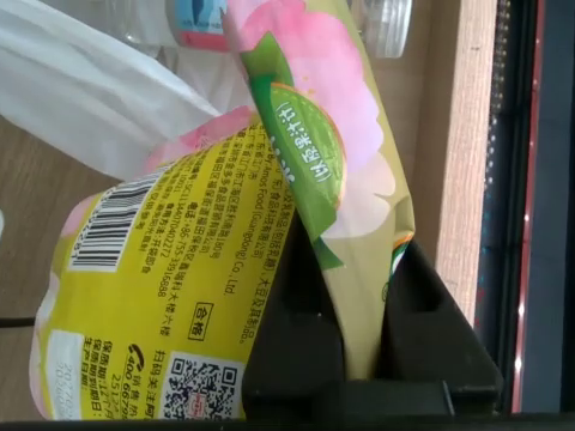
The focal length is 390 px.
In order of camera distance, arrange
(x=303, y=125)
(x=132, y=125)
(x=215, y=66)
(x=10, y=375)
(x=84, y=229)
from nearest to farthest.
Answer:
(x=303, y=125) < (x=84, y=229) < (x=132, y=125) < (x=10, y=375) < (x=215, y=66)

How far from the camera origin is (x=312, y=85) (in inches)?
2.69

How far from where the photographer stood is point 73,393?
122 millimetres

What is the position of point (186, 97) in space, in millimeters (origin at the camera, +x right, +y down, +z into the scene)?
(-46, -54, 178)

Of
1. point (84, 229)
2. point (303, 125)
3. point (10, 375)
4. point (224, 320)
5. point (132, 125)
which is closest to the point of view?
point (303, 125)

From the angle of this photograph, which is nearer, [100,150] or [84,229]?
[84,229]

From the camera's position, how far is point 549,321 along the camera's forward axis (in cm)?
198.4

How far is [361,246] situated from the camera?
68mm

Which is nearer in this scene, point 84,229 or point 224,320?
point 224,320

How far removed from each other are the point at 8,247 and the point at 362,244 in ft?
0.72

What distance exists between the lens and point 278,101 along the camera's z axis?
6.9cm

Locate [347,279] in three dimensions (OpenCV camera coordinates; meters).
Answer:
(0.011, 0.011, 0.068)

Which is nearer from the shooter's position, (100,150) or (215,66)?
(100,150)

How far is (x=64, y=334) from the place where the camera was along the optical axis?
0.12 m

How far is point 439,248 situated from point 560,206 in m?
2.36

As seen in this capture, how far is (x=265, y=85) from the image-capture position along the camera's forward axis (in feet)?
0.23

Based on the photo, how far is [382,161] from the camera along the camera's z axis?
0.228 feet

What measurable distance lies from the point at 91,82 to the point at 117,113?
0.76 inches

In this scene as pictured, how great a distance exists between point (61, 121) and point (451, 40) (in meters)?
0.27

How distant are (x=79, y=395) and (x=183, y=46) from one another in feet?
0.75

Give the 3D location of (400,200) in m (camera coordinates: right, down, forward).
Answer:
(0.021, -0.003, 0.070)

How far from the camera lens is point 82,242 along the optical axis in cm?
13.3
